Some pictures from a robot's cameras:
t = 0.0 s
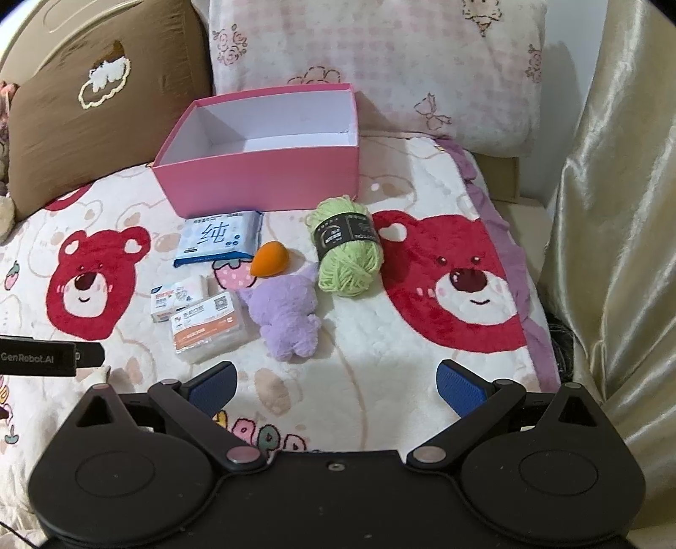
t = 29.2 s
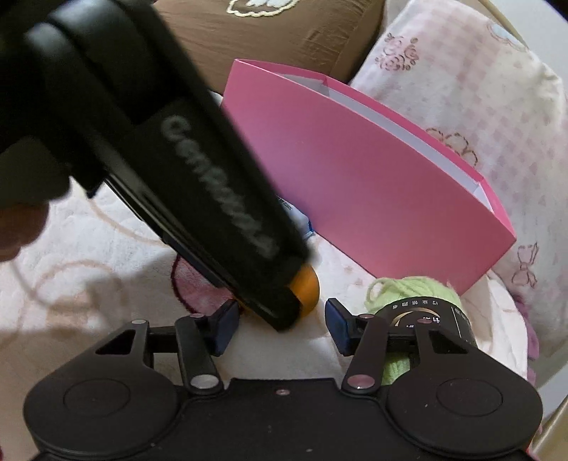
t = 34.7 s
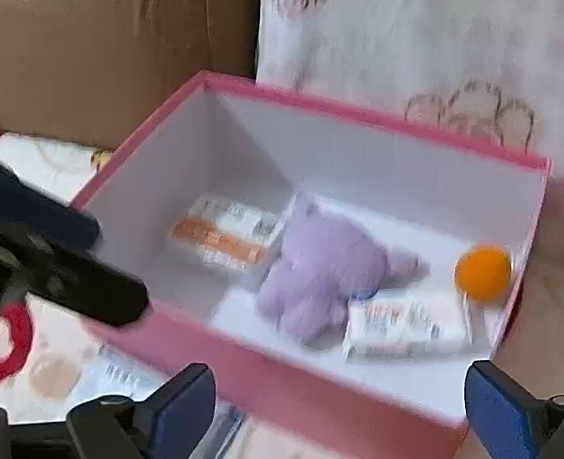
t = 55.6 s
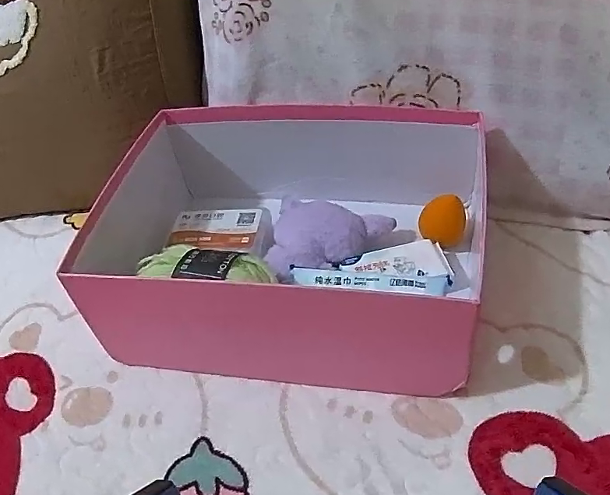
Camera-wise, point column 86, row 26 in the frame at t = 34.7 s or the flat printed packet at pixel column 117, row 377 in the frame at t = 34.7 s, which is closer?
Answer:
flat printed packet at pixel column 117, row 377 in the frame at t = 34.7 s
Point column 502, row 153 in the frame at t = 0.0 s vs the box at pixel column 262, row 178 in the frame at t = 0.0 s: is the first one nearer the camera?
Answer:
No
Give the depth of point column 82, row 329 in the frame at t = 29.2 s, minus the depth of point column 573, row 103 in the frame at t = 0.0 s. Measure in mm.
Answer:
-426
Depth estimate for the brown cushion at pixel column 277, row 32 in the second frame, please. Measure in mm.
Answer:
333
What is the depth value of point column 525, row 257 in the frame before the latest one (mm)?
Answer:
319
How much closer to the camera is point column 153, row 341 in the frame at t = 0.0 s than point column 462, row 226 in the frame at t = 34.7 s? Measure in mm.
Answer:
94
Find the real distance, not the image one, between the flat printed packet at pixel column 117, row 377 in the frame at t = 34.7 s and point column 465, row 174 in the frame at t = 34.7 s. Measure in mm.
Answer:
289
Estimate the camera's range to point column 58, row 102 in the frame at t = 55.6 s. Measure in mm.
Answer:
517
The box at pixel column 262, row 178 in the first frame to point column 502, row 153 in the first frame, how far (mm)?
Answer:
494
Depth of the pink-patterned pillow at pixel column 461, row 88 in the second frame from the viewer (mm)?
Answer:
264
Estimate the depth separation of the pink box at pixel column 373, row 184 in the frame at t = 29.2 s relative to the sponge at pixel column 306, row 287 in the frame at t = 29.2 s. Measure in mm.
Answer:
42
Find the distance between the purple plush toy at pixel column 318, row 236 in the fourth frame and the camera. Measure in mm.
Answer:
471
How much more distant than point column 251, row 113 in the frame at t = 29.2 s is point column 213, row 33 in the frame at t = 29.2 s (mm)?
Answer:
156
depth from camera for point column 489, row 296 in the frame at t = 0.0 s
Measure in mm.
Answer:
356
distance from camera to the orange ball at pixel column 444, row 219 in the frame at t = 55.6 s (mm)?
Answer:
469
